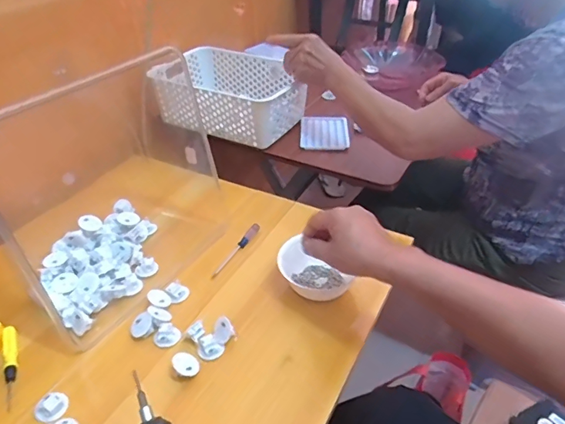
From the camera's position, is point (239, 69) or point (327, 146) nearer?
point (327, 146)

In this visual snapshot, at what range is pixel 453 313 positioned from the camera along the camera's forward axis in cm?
43.3

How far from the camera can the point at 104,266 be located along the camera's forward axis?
647 mm

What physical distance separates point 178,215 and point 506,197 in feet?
1.914

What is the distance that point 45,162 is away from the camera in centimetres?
76.4

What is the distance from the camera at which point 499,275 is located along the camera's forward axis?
841 millimetres

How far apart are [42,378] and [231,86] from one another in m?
0.746

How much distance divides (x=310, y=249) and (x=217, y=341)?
0.536ft

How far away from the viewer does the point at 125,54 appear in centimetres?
87.2

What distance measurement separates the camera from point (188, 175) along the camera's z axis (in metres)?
0.857

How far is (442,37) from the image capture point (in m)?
1.943

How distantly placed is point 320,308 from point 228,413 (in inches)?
7.18

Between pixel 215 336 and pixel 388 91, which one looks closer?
pixel 215 336

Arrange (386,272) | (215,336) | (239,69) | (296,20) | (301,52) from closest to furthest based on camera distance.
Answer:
1. (386,272)
2. (215,336)
3. (301,52)
4. (239,69)
5. (296,20)

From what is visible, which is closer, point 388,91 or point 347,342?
point 347,342

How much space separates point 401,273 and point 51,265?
47.2 cm

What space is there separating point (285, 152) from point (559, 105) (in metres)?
0.459

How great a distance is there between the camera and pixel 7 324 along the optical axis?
0.592 metres

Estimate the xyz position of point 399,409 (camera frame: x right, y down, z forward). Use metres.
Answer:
(0.117, 0.198, 0.452)

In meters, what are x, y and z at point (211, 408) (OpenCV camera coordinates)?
(-0.092, 0.255, 0.585)

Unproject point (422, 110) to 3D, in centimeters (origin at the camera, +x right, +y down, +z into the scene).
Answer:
(21.6, -15.6, 69.5)

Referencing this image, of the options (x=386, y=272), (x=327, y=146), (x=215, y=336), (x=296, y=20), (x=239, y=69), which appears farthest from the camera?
(x=296, y=20)

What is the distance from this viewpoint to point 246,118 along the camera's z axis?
86.1 centimetres
